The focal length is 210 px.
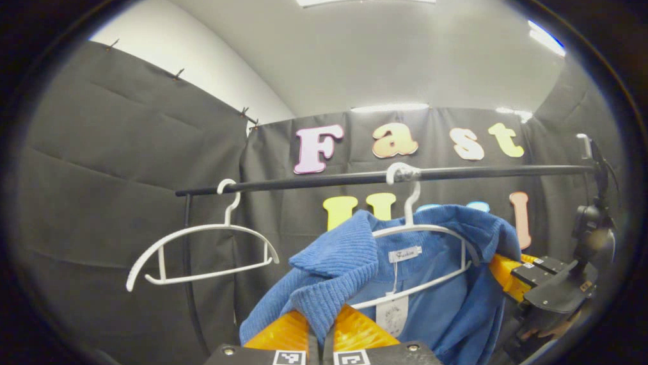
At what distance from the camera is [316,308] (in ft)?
0.306

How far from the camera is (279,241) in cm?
93.8

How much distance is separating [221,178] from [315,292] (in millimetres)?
1065

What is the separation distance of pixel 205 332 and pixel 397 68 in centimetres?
291.6

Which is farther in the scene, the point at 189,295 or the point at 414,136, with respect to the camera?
the point at 414,136

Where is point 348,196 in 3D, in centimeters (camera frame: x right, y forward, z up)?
(11.4, 92.3, -7.4)

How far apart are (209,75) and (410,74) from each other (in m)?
2.012

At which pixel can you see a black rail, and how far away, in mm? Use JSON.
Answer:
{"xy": [379, 178], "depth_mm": 270}

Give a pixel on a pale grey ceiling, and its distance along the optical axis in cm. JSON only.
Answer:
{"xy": [392, 52], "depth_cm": 160.4}

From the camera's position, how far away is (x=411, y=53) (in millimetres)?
1549

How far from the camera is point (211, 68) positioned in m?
1.194

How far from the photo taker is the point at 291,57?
5.816ft

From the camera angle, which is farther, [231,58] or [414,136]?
[231,58]

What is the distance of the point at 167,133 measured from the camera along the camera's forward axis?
0.738 m

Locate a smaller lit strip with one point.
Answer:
[545,38]

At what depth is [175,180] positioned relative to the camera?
0.754m

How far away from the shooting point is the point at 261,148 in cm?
118.1

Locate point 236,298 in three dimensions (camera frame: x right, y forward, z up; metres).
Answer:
(-0.460, 0.843, -0.691)

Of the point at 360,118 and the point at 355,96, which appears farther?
the point at 355,96

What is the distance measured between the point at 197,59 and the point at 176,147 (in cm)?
94.0
